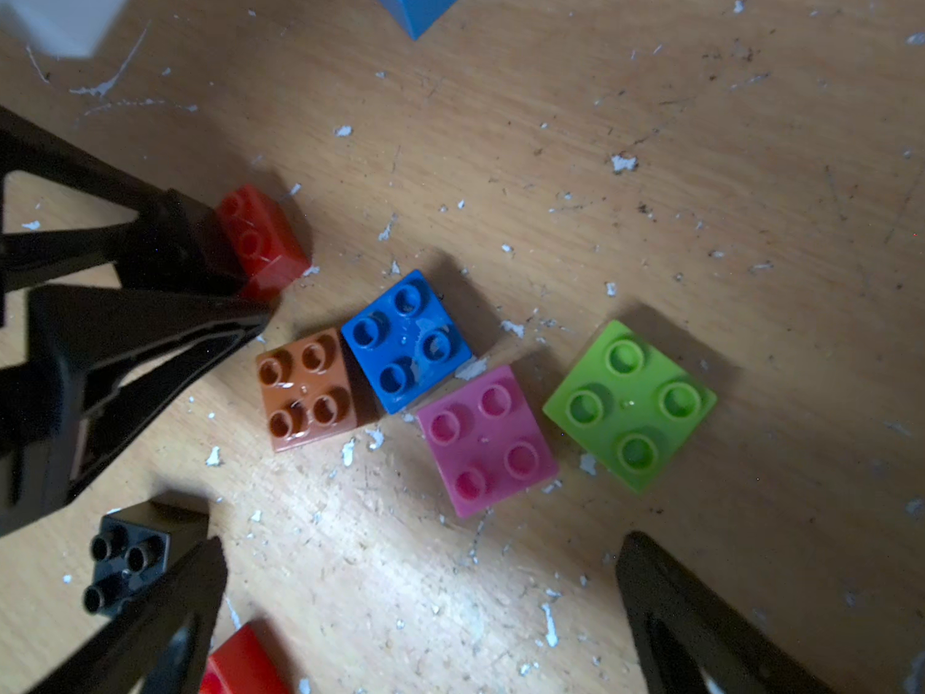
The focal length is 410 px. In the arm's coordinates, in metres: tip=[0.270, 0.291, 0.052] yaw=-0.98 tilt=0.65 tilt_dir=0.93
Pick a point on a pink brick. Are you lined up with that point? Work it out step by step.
Pink brick: at (483, 435)
Spot straight below the gripper: (446, 505)
Offset right in the picture ≈ 0.015 m
Offset up in the picture ≈ 0.024 m
Picture right, in the arm's axes = (cos(yaw), sin(yaw)) = (cos(-0.98), sin(-0.98)) = (0.557, -0.830)
Picture up, in the arm's axes = (-sin(yaw), cos(yaw)) = (0.830, 0.557)
Move = offset right · picture right + offset up · picture up = 0.015 · (0.557, -0.830) + 0.024 · (0.830, 0.557) = (0.028, 0.001) m
Target = tip + move = (0.270, 0.291) + (0.028, 0.001) = (0.298, 0.292) m
Distance to move = √(0.028² + 0.001²) = 0.028 m
Lined up (within 0.02 m)? 0.028 ≥ 0.02, so no
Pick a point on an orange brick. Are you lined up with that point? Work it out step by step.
Orange brick: at (303, 374)
Spot straight below the gripper: (446, 505)
Offset right in the picture ≈ -0.044 m
Offset up in the picture ≈ 0.040 m
Picture right, in the arm's axes = (cos(yaw), sin(yaw)) = (cos(-0.98), sin(-0.98)) = (0.557, -0.830)
Picture up, in the arm's axes = (-sin(yaw), cos(yaw)) = (0.830, 0.557)
Move = offset right · picture right + offset up · picture up = -0.044 · (0.557, -0.830) + 0.040 · (0.830, 0.557) = (0.009, 0.059) m
Target = tip + move = (0.270, 0.291) + (0.009, 0.059) = (0.279, 0.350) m
Distance to move = √(0.009² + 0.059²) = 0.060 m
Lined up (within 0.02 m)? 0.060 ≥ 0.02, so no
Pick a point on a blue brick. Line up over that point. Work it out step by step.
Blue brick: at (409, 348)
Spot straight below the gripper: (446, 505)
Offset right in the picture ≈ -0.008 m
Offset up in the picture ≈ 0.047 m
Picture right, in the arm's axes = (cos(yaw), sin(yaw)) = (cos(-0.98), sin(-0.98)) = (0.557, -0.830)
Picture up, in the arm's axes = (-sin(yaw), cos(yaw)) = (0.830, 0.557)
Move = offset right · picture right + offset up · picture up = -0.008 · (0.557, -0.830) + 0.047 · (0.830, 0.557) = (0.035, 0.033) m
Target = tip + move = (0.270, 0.291) + (0.035, 0.033) = (0.305, 0.324) m
Distance to move = √(0.035² + 0.033²) = 0.048 m
Already lined up (within 0.02 m)? 0.048 ≥ 0.02, so no
